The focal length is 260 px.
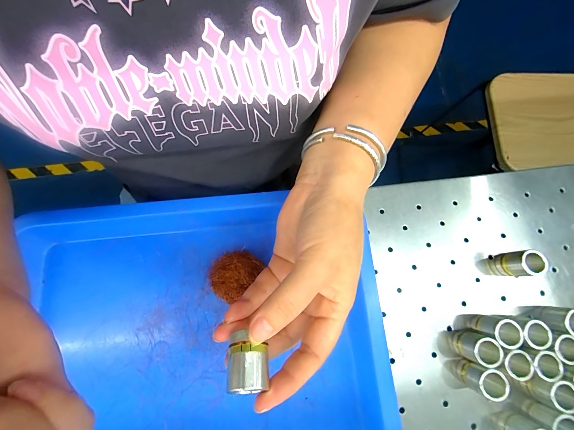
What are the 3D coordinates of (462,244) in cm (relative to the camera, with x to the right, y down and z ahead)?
(17.8, 3.0, 26.6)

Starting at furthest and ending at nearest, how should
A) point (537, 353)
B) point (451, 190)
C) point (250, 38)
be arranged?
point (451, 190) → point (537, 353) → point (250, 38)

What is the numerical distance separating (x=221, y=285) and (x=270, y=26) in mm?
199

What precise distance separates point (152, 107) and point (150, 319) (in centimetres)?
18.3

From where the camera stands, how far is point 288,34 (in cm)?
15.2

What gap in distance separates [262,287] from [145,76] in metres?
0.152

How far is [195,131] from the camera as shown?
19.0cm

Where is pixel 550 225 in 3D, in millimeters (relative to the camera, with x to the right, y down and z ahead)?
(269, 11, 268)

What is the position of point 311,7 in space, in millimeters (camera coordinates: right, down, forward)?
(13, -113, 143)

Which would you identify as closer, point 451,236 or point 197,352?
point 197,352

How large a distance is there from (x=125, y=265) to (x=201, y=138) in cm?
14.7

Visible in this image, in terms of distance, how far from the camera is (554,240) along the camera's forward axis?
0.265 m

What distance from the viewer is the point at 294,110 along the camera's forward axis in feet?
0.631

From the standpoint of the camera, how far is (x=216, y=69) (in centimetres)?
15.9

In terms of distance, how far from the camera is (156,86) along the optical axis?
0.162 metres

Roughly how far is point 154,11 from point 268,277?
169 millimetres

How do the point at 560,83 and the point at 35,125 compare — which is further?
the point at 560,83

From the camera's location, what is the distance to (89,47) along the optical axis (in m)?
0.141

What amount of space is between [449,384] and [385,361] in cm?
10.2

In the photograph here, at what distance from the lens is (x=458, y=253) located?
26.3 centimetres

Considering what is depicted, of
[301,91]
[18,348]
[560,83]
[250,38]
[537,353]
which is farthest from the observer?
[560,83]

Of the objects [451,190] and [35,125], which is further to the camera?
[451,190]

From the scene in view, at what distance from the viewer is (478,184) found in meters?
0.278
